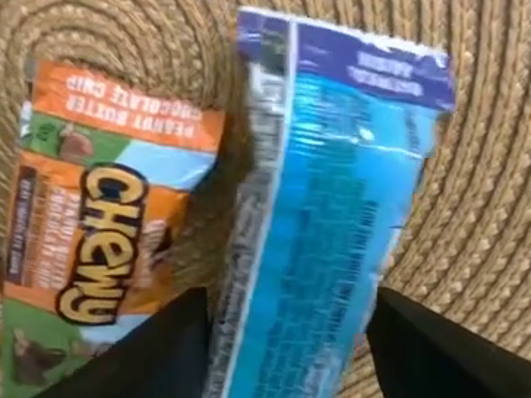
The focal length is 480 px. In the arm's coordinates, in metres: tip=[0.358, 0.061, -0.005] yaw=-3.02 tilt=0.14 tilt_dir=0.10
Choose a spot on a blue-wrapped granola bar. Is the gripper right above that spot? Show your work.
Blue-wrapped granola bar: pixel (310, 237)
Going straight down, the gripper lands at: (287, 305)
Gap right in the picture ≈ 0.004 m
Gap up in the picture ≈ 0.026 m
Picture right, in the arm's axes = (cos(yaw), sin(yaw)) = (cos(-3.02), sin(-3.02)) = (-0.993, -0.121)
Picture up, in the arm's axes = (-sin(yaw), cos(yaw)) = (0.121, -0.993)
Move = gap right · picture right + gap up · picture up = 0.004 · (-0.993, -0.121) + 0.026 · (0.121, -0.993) = (-0.001, -0.026) m
New position = tip + move = (0.358, 0.061) + (-0.001, -0.026) = (0.357, 0.035) m
Length of the move = √((-0.001)² + (-0.026)²) = 0.026 m
Lined up (within 0.02 m)? 0.026 ≥ 0.02, so no
